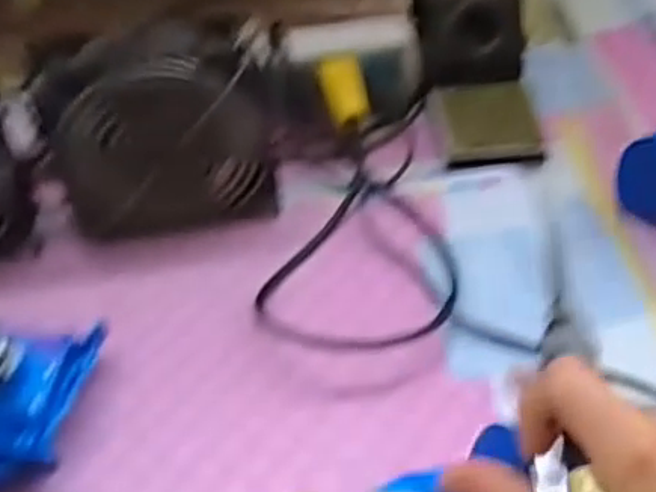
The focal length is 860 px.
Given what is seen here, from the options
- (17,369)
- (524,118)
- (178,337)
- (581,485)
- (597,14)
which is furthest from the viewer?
(597,14)

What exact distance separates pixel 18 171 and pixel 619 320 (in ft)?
1.15

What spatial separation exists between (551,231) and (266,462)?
0.23m

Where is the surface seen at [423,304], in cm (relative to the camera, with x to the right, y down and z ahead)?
(5.4, 3.3, 48.2)

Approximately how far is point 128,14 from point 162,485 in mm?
358

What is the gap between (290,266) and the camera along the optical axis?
1.670 ft

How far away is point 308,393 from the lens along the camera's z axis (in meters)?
0.45

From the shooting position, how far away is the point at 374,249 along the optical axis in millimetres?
516

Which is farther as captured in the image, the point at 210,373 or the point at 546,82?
the point at 546,82

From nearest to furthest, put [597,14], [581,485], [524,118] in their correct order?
[581,485] < [524,118] < [597,14]

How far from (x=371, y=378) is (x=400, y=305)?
5.0 cm

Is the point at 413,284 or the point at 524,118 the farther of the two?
the point at 524,118

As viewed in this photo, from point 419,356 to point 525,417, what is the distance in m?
0.15

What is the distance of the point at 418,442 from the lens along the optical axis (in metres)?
0.42

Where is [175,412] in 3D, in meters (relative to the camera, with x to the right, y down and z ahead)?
(-0.076, 0.085, 0.451)

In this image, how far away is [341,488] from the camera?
0.41 meters

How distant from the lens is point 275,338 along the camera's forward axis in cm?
47.3

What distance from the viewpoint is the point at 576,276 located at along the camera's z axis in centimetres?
49.6

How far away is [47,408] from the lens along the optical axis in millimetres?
431

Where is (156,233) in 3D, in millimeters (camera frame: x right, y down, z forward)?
(-103, -7, 547)

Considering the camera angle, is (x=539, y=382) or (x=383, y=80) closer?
(x=539, y=382)

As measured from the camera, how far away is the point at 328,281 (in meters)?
0.50

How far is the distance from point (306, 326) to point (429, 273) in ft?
0.26
